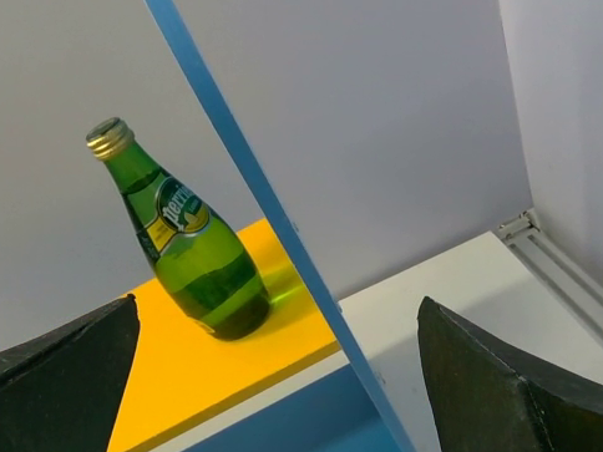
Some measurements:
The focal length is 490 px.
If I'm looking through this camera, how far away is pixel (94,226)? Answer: 63.2 cm.
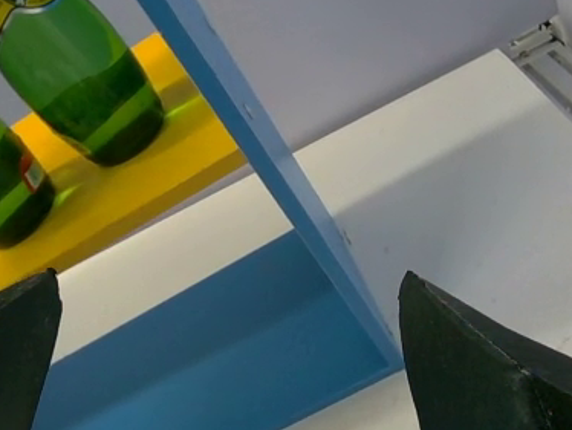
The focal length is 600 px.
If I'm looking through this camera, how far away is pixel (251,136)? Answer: 32.0 cm.
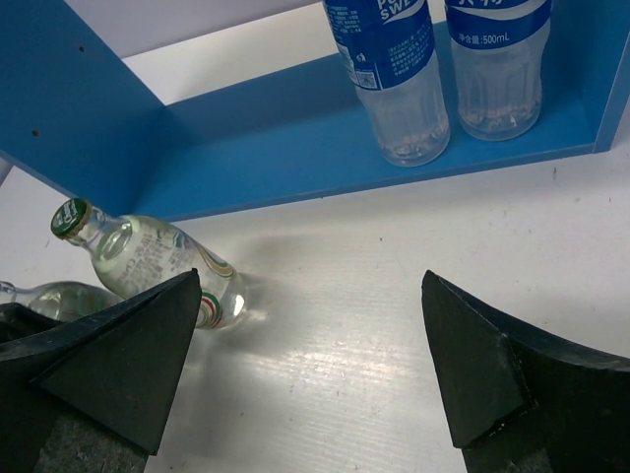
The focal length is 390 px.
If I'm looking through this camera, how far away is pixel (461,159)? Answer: 33.3 cm.
